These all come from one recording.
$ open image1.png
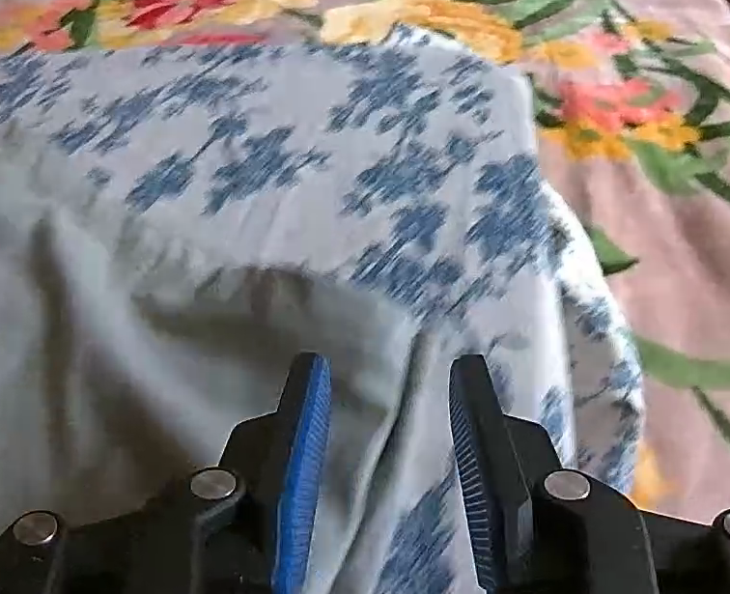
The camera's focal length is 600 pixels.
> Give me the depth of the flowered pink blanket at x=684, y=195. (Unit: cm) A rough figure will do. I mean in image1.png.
About 61 cm from the camera.
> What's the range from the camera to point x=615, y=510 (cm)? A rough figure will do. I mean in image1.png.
I'd estimate 8 cm.
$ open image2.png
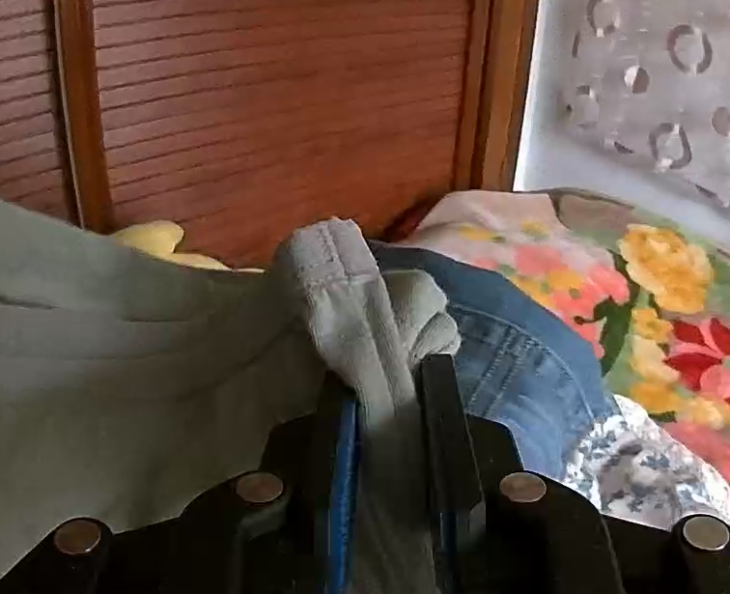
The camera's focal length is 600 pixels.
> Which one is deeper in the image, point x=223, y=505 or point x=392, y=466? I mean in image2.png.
That would be point x=392, y=466.
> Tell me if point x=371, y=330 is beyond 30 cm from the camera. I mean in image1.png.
No
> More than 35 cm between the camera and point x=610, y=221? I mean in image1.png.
Yes
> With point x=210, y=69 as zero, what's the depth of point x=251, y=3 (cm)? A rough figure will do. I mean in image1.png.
Point x=251, y=3 is farther by 66 cm.
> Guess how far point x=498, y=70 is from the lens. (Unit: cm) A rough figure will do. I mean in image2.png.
Close to 115 cm.
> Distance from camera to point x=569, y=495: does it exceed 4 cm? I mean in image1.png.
Yes
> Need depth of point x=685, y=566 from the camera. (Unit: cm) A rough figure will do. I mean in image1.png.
Roughly 7 cm.
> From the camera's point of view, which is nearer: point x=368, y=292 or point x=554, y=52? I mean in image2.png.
point x=368, y=292
